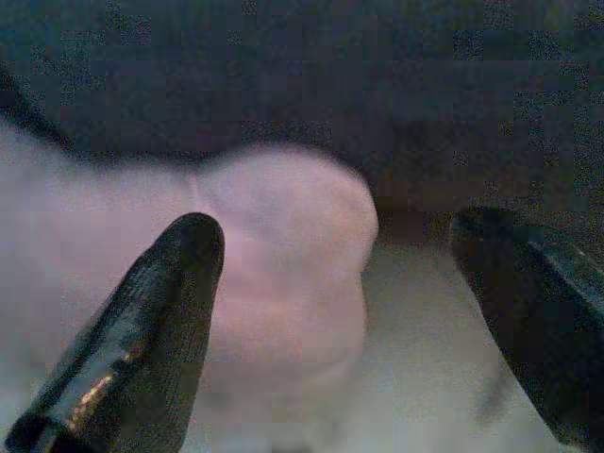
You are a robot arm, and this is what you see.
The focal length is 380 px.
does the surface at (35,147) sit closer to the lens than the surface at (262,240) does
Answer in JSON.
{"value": false}
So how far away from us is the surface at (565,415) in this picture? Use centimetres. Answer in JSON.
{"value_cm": 6.5}
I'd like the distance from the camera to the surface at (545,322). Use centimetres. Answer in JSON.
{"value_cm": 6.8}
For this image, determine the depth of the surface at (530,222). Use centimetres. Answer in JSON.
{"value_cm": 7.7}
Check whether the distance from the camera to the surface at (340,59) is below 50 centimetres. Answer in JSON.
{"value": true}
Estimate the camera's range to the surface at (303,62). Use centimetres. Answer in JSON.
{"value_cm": 20.9}
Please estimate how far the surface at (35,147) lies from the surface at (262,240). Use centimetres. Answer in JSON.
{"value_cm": 22.4}
